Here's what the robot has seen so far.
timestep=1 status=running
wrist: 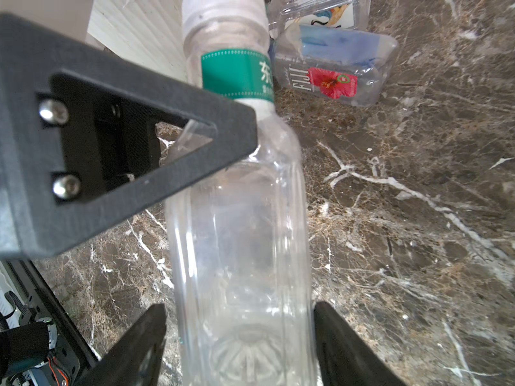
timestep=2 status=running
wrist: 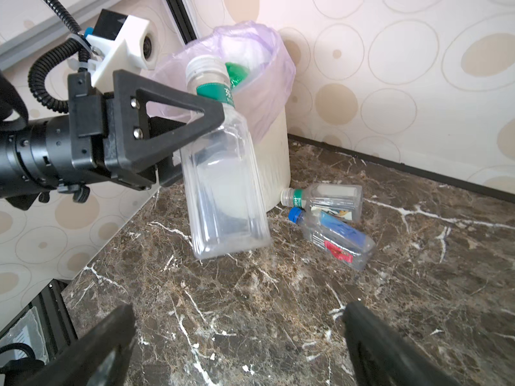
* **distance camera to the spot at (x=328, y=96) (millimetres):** 538
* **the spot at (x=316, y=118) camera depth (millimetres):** 604
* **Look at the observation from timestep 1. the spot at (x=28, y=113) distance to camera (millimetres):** 55
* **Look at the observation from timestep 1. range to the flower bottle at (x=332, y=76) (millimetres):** 228
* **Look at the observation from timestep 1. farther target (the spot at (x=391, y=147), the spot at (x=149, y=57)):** spot at (x=149, y=57)
